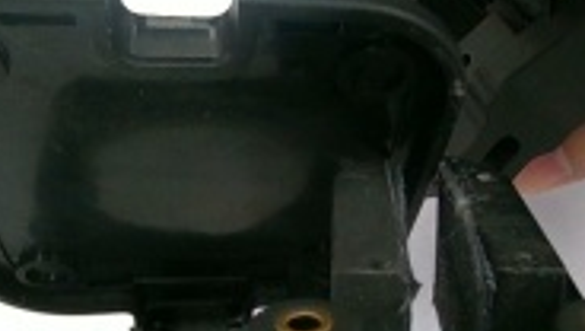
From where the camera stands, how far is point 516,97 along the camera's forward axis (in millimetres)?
132

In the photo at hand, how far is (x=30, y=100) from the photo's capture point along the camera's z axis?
3.07 inches

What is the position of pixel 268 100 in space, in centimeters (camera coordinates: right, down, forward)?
(-0.3, -0.7, 8.1)

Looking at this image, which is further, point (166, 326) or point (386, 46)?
point (166, 326)

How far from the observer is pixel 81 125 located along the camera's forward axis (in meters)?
0.09

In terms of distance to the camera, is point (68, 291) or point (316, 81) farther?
point (68, 291)

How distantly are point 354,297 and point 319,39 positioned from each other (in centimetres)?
2.8

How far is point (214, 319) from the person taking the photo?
0.11 meters

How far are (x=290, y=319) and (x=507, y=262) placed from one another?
0.082ft

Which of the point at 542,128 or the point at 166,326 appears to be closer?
the point at 166,326

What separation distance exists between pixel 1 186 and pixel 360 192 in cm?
5.3

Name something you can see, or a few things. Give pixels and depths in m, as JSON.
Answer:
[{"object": "lid", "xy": [154, 144], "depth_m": 0.085}]

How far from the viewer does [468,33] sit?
0.15 metres

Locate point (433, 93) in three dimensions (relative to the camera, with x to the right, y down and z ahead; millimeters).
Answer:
(17, -8, 80)

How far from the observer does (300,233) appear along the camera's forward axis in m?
0.10

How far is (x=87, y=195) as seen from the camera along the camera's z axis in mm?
99

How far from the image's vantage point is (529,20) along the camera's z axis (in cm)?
13.2

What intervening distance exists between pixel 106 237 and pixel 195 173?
0.108ft
